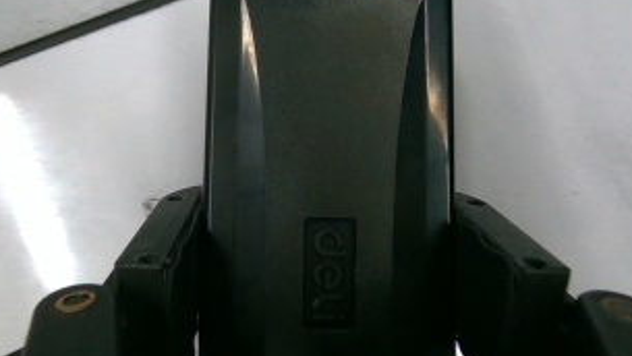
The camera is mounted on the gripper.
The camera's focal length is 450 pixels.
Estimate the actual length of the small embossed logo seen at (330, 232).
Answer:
1.8 cm
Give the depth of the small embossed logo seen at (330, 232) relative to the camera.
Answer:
7.5 cm
